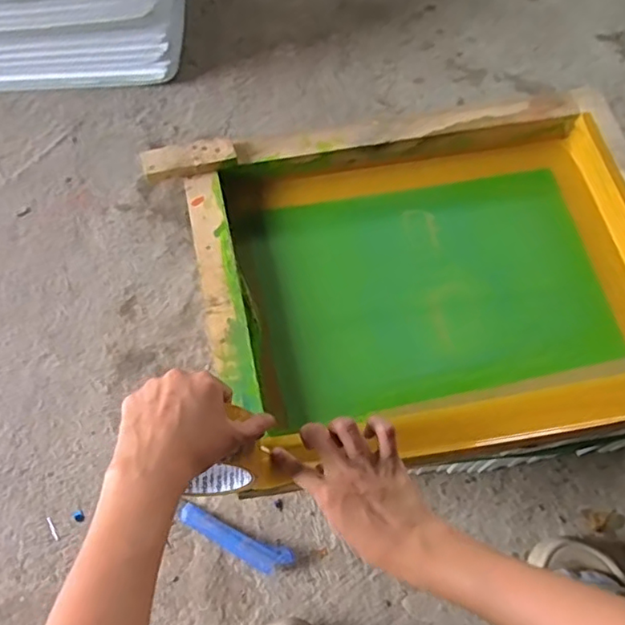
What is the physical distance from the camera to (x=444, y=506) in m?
0.651

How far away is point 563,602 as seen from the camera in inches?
12.83

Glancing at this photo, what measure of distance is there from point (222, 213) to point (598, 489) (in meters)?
0.517

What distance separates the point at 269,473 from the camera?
18.58 inches

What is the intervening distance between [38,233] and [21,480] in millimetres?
336

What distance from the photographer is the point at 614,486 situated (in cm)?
66.8

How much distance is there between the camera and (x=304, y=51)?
0.983m

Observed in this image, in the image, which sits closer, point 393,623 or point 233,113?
point 393,623

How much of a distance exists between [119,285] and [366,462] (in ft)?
1.543

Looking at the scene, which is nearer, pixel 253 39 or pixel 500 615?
pixel 500 615

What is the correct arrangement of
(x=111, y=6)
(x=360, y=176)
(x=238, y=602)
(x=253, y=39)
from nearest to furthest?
(x=238, y=602)
(x=360, y=176)
(x=111, y=6)
(x=253, y=39)

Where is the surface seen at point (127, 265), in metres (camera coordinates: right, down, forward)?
(-0.245, -0.058, 0.784)

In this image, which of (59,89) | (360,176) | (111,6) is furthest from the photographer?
(59,89)

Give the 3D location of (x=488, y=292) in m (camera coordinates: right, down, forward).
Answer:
(0.178, -0.017, 0.622)

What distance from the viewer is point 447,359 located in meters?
0.587

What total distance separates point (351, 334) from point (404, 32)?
62.4cm

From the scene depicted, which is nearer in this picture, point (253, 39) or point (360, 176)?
point (360, 176)

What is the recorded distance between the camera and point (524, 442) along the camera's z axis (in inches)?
20.66

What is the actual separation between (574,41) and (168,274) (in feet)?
2.380

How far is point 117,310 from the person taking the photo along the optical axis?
753 mm

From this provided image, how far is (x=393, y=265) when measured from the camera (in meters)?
0.633

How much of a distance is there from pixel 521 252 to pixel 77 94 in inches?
26.94

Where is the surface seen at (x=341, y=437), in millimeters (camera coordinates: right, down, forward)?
(21, 95, 435)
